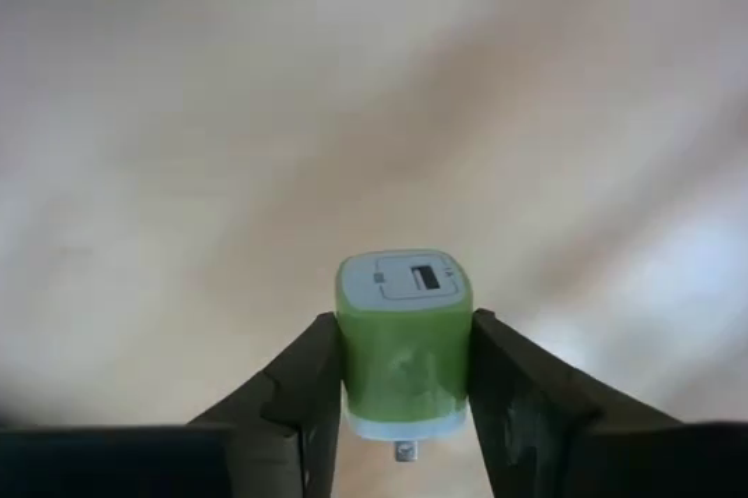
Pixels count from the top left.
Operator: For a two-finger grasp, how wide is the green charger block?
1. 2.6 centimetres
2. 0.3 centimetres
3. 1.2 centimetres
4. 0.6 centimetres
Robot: 1.
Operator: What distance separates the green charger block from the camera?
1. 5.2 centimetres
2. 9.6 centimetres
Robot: 2.
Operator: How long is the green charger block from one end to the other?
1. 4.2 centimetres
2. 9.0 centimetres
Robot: 1.
